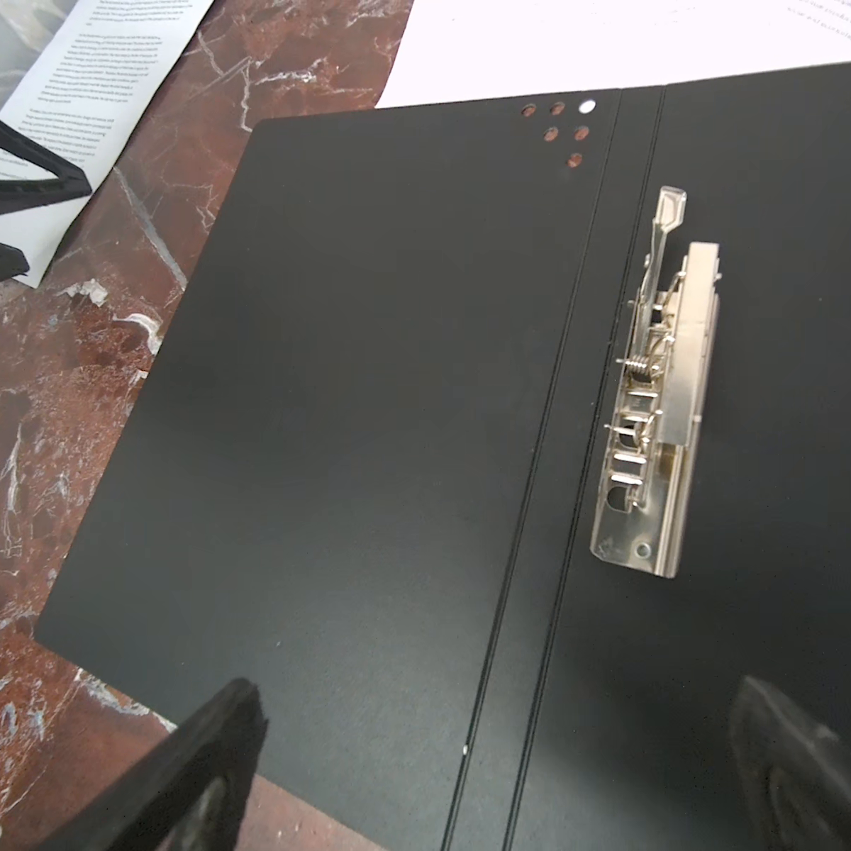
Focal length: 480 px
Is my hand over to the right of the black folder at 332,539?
yes
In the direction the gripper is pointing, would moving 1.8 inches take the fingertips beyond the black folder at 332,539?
no
